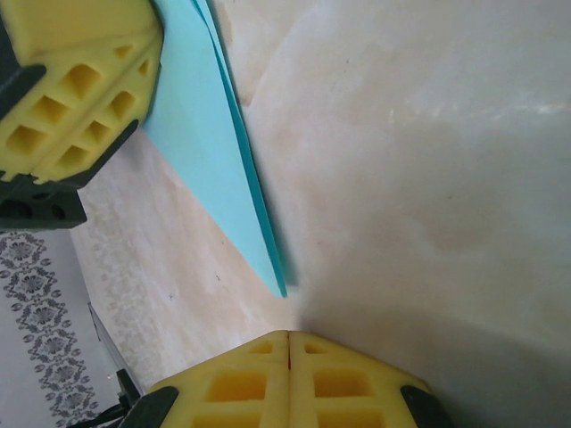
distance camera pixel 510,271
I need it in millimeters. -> 48
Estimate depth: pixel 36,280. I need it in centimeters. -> 55.8
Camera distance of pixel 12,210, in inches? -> 4.8
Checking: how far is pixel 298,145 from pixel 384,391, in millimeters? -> 50
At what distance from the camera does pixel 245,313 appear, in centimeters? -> 11.8
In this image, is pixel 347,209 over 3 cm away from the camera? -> Yes.
